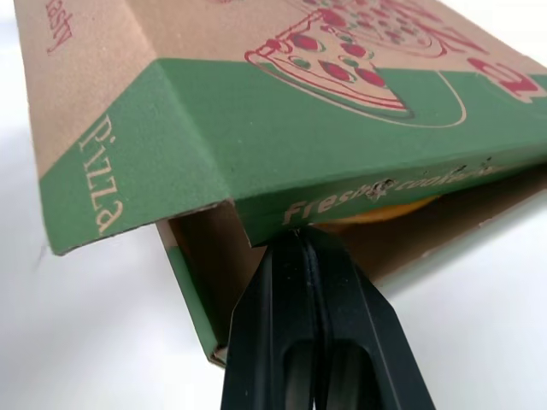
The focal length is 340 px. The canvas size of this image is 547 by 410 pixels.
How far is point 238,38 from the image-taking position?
95 millimetres

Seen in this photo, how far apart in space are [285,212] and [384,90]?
56 mm

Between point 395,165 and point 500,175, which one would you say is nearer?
point 395,165

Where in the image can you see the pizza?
(384, 212)

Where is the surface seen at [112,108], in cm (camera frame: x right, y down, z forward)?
(-3.7, -2.3, 7.7)

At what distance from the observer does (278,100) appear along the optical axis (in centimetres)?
7.8

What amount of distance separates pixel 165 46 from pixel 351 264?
0.069 m

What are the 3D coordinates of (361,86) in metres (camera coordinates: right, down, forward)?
(0.026, -0.036, 0.099)

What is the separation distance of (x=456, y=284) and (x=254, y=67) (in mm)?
144

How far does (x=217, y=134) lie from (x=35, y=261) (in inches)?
6.94

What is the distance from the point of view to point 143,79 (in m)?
0.076

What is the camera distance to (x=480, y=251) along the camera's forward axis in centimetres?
17.1

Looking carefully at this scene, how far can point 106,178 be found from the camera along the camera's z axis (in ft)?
0.226

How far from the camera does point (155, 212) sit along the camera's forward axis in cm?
6.1

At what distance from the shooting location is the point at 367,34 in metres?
0.138

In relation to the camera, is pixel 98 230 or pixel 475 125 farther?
pixel 475 125

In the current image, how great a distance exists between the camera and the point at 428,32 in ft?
0.552
